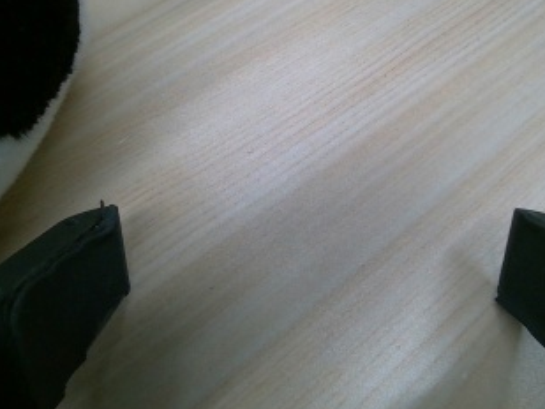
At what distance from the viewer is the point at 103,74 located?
130 mm

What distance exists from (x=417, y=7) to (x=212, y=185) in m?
0.104

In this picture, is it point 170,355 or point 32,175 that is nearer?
point 170,355

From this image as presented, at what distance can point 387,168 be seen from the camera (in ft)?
0.373

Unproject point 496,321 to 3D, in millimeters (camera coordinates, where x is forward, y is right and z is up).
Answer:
(95, 56, -29)

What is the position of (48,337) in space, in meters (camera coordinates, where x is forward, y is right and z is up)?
(0.062, -0.036, -0.022)

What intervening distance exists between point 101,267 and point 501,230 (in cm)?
10.2

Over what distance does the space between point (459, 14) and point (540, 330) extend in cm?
11.7

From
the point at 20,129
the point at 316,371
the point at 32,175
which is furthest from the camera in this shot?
the point at 32,175

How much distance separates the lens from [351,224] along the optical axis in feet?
0.350

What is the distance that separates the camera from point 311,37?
0.136 meters

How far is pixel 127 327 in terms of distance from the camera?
0.097 m

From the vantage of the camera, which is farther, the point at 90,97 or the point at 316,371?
the point at 90,97

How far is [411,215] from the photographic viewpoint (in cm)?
10.7

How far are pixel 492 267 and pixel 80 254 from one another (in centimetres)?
9.9

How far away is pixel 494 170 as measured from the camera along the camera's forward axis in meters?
0.113

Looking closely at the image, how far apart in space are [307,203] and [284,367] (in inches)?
1.72

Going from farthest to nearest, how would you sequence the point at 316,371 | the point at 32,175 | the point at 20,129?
the point at 32,175 > the point at 316,371 > the point at 20,129

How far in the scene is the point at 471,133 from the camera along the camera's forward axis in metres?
0.119

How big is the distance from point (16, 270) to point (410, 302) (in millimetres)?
86

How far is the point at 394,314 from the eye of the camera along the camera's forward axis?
0.096 metres

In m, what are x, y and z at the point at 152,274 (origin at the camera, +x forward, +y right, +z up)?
(0.102, -0.032, -0.018)

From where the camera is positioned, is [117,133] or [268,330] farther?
[117,133]
